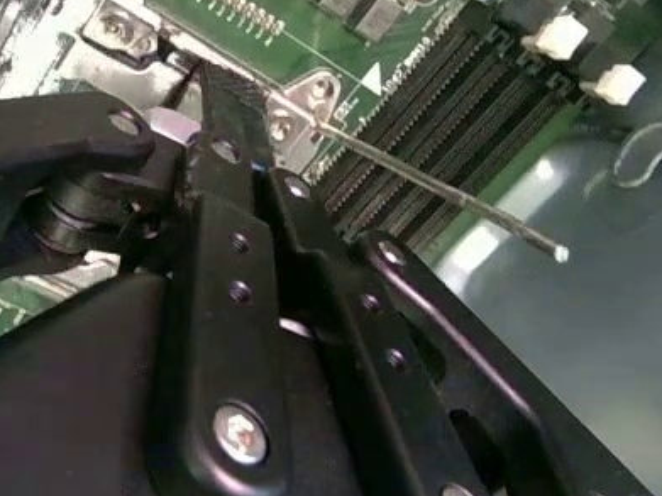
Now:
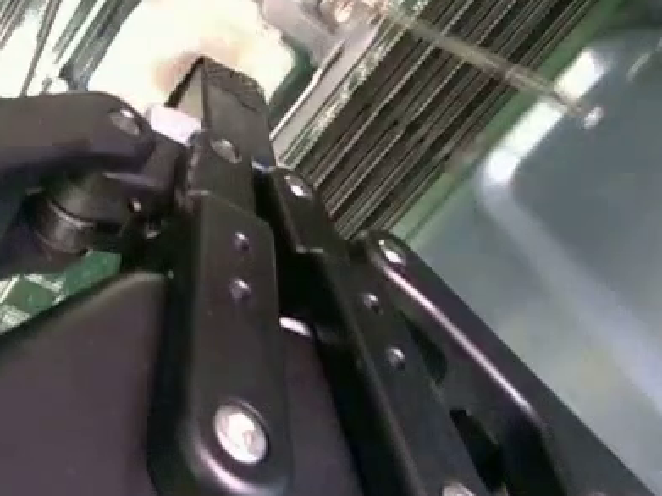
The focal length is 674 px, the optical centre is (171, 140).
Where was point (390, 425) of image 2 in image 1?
on the gripper
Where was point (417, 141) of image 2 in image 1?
hidden
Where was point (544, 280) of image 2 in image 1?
hidden
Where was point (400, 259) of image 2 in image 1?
on the gripper
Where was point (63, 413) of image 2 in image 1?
on the gripper
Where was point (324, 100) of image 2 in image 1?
hidden
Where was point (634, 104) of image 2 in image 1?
[587, 227]
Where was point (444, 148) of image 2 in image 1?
hidden
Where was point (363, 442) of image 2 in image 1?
on the gripper
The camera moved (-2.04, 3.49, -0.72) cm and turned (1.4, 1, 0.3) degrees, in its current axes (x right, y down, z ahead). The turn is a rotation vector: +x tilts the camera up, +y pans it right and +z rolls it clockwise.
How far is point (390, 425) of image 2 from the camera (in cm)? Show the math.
Same point in image 1: it moves with the camera, so can't triangulate
Estimated depth ≈ 7.5 cm
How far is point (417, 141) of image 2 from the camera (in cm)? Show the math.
Same point in image 1: hidden, so can't triangulate
Estimated depth ≈ 19.7 cm
